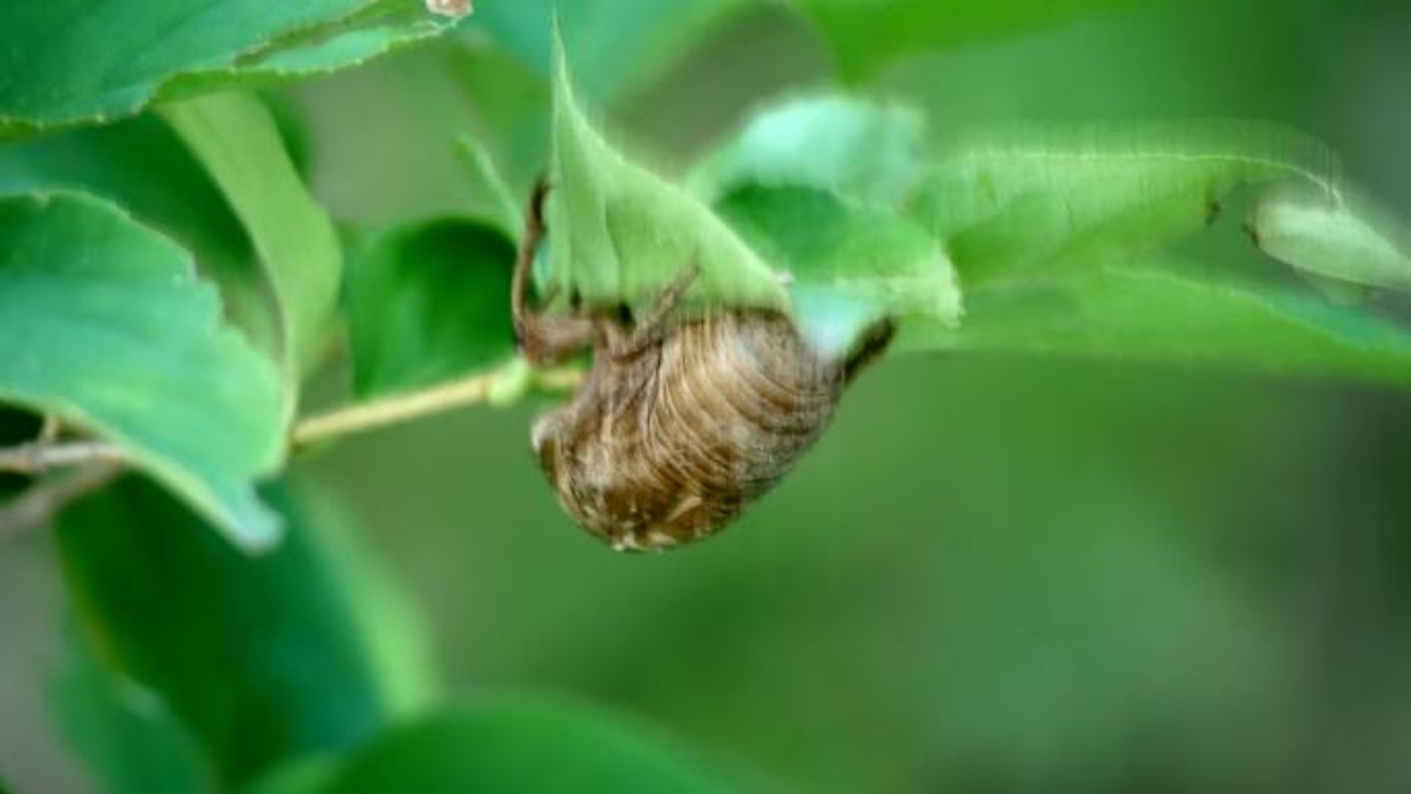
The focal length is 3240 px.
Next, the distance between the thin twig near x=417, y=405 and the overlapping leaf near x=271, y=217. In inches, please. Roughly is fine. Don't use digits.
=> One inch
